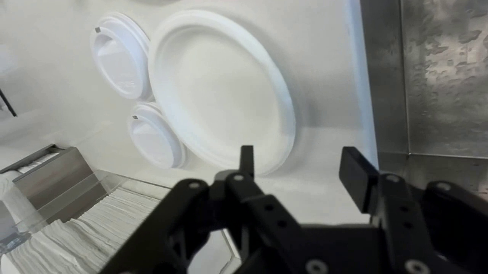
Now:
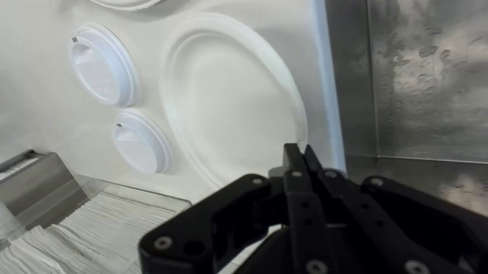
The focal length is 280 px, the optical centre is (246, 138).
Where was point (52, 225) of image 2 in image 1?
[71, 219]
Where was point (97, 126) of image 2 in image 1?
[115, 120]
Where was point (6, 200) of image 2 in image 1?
[28, 193]
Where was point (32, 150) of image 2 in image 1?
[53, 145]
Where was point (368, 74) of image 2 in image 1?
[399, 63]
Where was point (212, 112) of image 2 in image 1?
[231, 102]
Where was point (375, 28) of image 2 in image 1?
[408, 12]
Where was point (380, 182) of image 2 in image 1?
on the gripper
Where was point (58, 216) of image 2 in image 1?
[78, 211]
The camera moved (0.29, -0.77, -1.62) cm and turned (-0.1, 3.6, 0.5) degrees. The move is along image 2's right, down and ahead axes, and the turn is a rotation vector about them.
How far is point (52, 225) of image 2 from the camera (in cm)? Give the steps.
Match in image 1: (71, 219)
Lens distortion: small
With the camera's turn undone = (71, 219) rotated by (0.1, -3.6, -0.5) degrees = (46, 224)
Parallax in x = 46 - 52 = -6 px, too small to triangulate
Depth: about 44.9 cm
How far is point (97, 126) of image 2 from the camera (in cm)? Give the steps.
Match in image 1: (115, 120)
Lens distortion: small
With the camera's turn undone = (115, 120) rotated by (0.1, -3.6, -0.5) degrees = (93, 120)
Parallax in y = 120 - 126 = -6 px, too small to triangulate
Depth: about 39.7 cm
